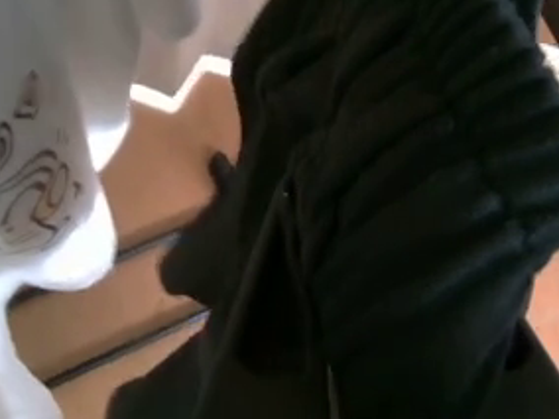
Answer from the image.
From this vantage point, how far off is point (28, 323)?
about 117.4 cm
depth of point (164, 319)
about 121.7 cm
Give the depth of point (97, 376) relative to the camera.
about 116.5 cm
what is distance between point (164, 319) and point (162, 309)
about 2.0 cm
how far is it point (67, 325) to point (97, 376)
about 10.8 cm
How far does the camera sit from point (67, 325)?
about 118.4 cm
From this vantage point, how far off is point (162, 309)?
about 122.7 cm
